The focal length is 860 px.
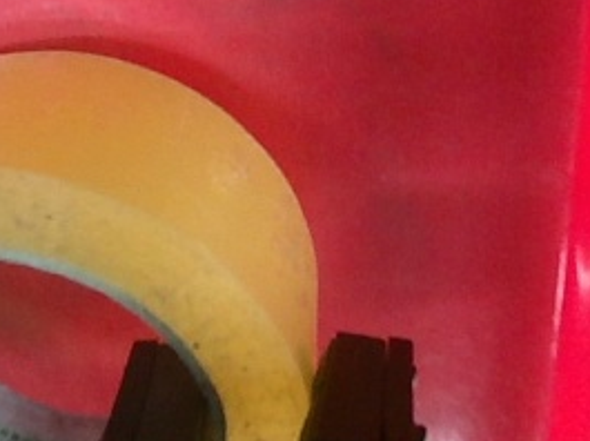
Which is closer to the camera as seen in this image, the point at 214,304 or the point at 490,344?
the point at 214,304

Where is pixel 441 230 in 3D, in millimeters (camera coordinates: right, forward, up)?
(35, 209, -2)

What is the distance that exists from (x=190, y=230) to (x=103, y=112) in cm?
3.1

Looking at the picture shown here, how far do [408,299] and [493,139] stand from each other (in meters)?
0.048

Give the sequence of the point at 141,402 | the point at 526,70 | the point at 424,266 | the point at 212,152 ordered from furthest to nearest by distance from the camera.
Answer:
1. the point at 424,266
2. the point at 526,70
3. the point at 212,152
4. the point at 141,402

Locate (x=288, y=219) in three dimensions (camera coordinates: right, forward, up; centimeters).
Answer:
(-0.1, 17.3, 0.1)

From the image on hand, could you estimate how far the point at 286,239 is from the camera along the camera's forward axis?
0.542 feet

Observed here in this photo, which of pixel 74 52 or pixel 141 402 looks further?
pixel 74 52

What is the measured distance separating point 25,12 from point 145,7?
2.5 cm

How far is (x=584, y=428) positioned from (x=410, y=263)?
2.58 inches

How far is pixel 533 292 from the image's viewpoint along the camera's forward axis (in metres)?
0.218

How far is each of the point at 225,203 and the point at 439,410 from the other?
4.63 inches

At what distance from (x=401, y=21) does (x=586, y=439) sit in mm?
123

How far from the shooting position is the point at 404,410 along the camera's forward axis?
0.431 feet

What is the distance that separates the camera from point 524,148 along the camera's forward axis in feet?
0.644

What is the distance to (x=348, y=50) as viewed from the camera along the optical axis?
18.4 cm

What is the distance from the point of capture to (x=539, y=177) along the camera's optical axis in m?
0.201

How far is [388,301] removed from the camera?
220 millimetres

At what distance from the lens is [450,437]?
0.804 feet

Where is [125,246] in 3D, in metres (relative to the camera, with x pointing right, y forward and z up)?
(-0.025, 0.132, -0.004)

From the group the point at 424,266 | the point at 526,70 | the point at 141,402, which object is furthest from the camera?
the point at 424,266

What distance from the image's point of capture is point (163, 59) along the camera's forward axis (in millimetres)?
185

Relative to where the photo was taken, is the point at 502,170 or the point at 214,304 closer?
the point at 214,304
